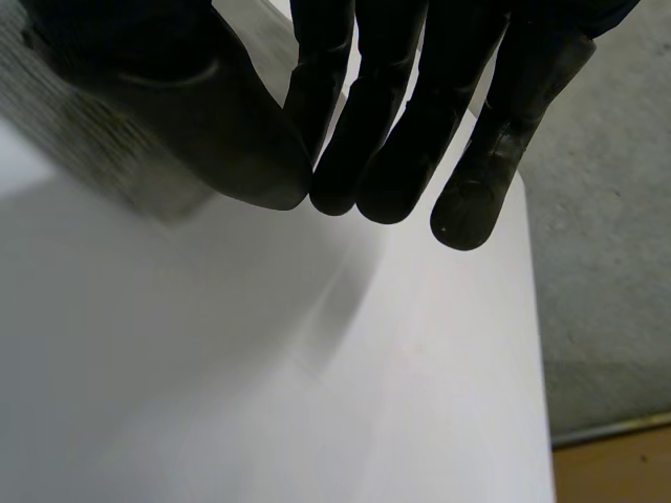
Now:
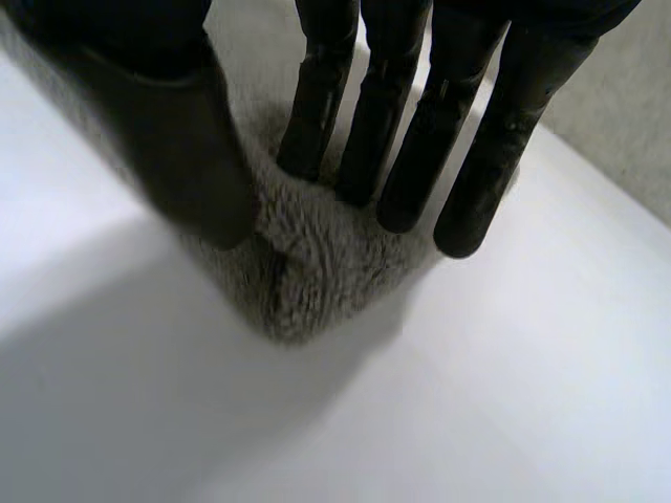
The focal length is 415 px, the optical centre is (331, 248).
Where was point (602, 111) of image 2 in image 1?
out of view
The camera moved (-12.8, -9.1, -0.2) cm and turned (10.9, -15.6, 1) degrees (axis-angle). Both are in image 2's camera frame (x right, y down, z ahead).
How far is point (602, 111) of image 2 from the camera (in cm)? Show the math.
Same point in image 1: out of view, so can't triangulate
Depth ~ 54.4 cm
